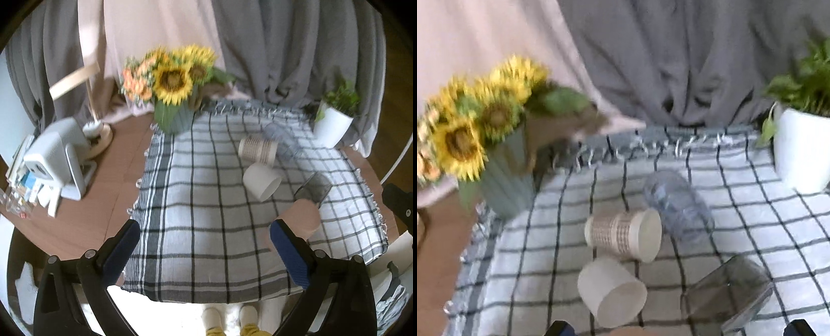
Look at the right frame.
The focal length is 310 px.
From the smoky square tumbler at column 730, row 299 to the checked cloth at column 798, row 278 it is 112 millimeters.
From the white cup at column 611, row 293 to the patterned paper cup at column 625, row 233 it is 96 millimeters.
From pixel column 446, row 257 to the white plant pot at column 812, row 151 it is 679 millimeters.
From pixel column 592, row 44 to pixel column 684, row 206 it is 389 millimeters.
